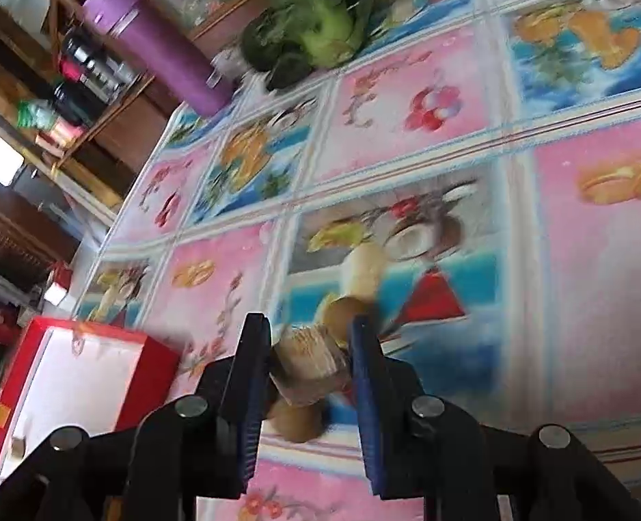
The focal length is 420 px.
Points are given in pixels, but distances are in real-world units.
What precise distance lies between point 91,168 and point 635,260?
7.481ft

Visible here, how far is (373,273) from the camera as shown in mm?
205

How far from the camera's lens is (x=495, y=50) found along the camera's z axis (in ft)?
0.77

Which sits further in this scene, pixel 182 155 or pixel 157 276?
pixel 182 155

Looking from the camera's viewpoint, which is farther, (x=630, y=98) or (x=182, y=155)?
(x=182, y=155)

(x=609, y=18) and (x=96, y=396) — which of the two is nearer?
(x=609, y=18)

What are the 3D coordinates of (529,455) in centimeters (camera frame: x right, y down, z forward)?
(4.0, 3.9, 6.8)

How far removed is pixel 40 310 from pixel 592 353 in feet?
13.39

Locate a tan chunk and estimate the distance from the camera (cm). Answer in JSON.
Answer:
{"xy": [307, 363], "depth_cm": 11.4}

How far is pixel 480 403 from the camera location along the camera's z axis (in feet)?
0.46

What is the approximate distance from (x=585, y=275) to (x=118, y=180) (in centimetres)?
229.9

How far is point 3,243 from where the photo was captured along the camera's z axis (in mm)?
3287

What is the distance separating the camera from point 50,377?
0.35 metres

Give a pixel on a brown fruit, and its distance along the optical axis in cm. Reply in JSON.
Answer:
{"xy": [296, 420], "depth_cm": 16.7}

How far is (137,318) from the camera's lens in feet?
1.09

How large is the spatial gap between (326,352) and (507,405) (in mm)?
72

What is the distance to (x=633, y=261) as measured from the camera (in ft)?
0.41

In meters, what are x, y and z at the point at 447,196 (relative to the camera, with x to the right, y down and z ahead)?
(0.063, -0.031, 0.201)

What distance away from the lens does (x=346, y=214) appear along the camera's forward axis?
9.47 inches
